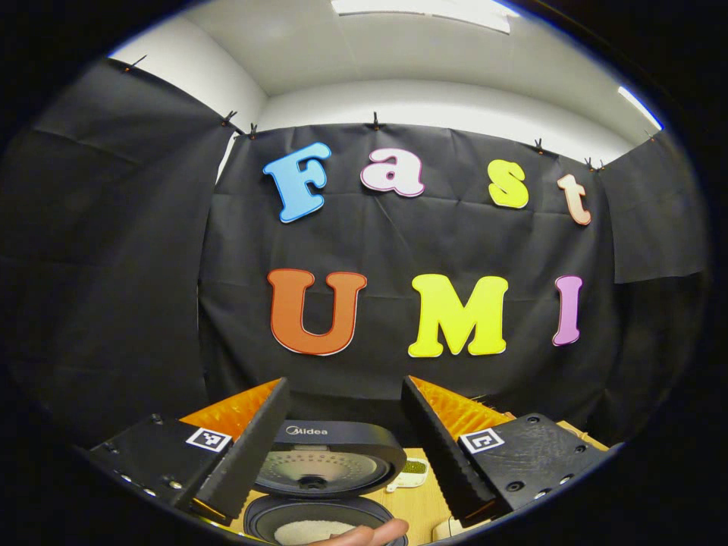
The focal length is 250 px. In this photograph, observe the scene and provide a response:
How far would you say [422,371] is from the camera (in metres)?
0.680

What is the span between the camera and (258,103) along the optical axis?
1153 mm

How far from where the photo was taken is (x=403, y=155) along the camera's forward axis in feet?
2.631

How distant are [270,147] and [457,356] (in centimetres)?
113.5

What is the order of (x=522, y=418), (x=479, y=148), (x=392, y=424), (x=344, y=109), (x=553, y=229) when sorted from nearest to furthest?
(x=522, y=418) < (x=392, y=424) < (x=553, y=229) < (x=479, y=148) < (x=344, y=109)

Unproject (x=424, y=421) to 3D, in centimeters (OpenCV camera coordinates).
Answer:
(3.2, 8.7, 10.1)

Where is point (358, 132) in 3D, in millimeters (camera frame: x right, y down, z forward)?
(-18, -652, 832)

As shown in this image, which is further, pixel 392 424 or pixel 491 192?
pixel 491 192

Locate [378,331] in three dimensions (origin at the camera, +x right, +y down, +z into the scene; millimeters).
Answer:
(43, 198, 708)

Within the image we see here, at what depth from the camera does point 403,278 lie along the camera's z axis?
29.17 inches

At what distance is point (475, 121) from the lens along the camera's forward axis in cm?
83.9

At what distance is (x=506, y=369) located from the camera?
2.153 feet

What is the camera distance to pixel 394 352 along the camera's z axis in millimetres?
695

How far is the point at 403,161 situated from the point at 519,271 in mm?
607

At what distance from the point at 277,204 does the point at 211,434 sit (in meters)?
0.848

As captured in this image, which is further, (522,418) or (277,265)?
(277,265)

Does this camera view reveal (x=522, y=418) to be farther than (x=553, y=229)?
No

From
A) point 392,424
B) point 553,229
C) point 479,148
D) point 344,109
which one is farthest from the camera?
point 344,109

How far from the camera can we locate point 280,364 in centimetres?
68.4

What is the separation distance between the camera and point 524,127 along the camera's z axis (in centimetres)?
83.1

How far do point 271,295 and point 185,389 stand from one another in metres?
0.507

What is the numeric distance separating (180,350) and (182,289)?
0.762 ft

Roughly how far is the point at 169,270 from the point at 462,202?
1.011m
